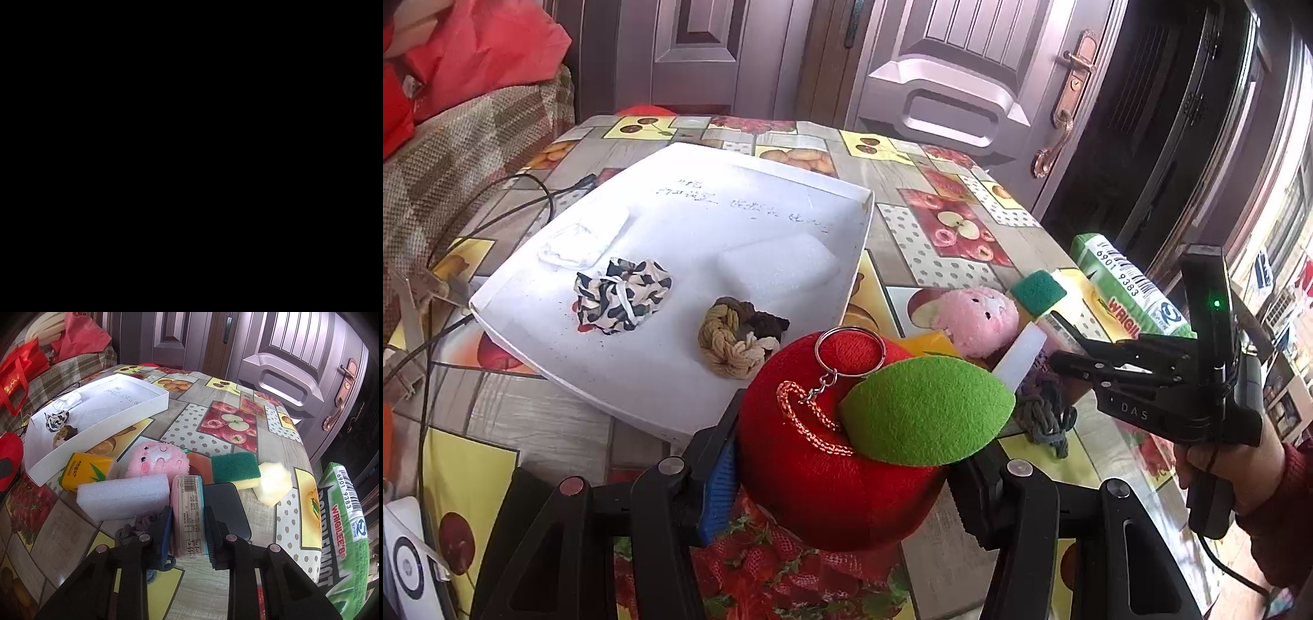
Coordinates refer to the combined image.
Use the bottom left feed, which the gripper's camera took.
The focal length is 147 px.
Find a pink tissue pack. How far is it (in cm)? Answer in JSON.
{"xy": [188, 516], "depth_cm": 11.0}
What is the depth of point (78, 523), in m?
0.131
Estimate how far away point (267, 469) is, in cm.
19.3
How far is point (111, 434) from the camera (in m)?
0.221
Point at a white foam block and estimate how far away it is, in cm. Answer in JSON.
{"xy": [123, 498], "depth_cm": 11.5}
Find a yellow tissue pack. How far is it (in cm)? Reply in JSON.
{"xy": [87, 472], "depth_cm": 14.3}
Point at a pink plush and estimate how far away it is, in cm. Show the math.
Position in the image: (157, 460)
Endpoints: (130, 457), (189, 469)
Apparent size = √((189 - 130)² + (469 - 457)²) = 60 px
Real size ≈ 6.9 cm
Distance = focal length · real size / apparent size = 147 · 6.9 / 60 = 16.9 cm
